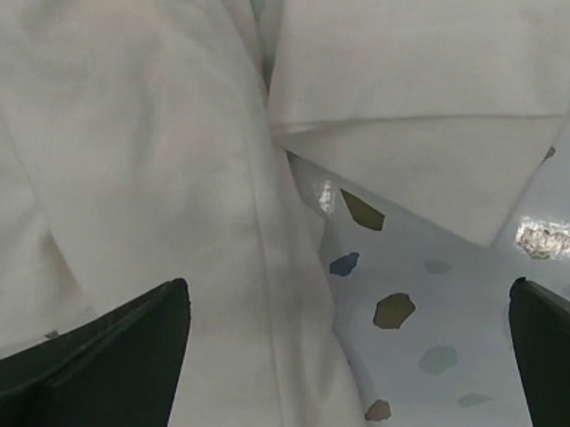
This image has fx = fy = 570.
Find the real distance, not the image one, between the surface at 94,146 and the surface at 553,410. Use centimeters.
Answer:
Around 14.5 cm.
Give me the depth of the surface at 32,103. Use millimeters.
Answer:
Around 177 mm.
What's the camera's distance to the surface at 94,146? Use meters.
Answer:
Around 0.179 m.
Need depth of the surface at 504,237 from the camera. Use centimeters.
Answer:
Around 18.1 cm.
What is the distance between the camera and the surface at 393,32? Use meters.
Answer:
Around 0.171 m.
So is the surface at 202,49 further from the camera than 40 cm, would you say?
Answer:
No.
